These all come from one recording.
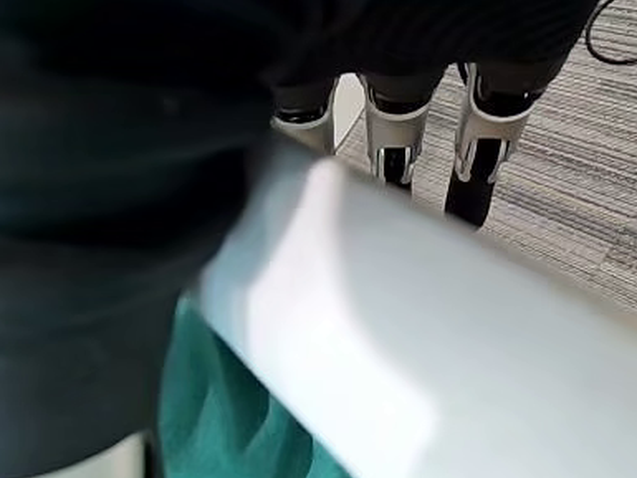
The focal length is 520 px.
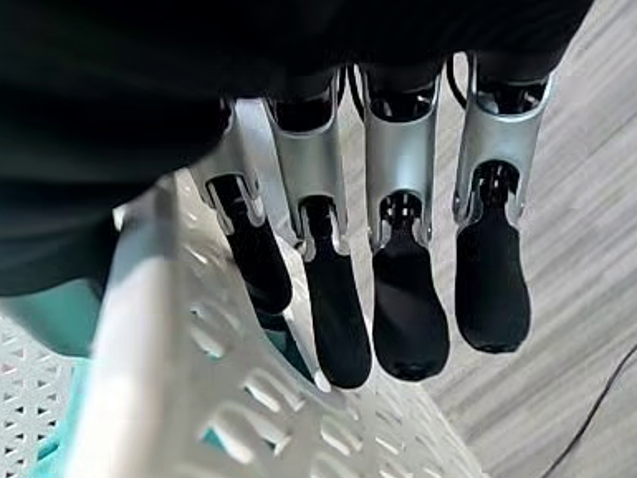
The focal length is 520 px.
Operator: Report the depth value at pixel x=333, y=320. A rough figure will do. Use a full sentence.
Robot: The camera sees pixel x=333, y=320 at a depth of 5in.
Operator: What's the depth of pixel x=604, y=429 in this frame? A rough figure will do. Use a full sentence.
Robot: In this image, the depth of pixel x=604, y=429 is roughly 28in.
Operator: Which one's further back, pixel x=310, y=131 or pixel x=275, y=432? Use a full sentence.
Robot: Of pixel x=310, y=131 and pixel x=275, y=432, the one sitting further away is pixel x=310, y=131.
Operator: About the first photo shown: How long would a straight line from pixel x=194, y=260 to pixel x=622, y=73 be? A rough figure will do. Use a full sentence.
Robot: In the real scene, pixel x=194, y=260 and pixel x=622, y=73 are separated by 27in, point to point.
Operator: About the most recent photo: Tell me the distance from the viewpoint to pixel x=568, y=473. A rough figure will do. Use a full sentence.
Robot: The distance from the camera to pixel x=568, y=473 is 28in.
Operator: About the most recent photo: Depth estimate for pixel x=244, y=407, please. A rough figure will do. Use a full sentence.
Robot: The z-distance from the camera to pixel x=244, y=407 is 3in.
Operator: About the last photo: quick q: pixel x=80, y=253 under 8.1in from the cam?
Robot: yes
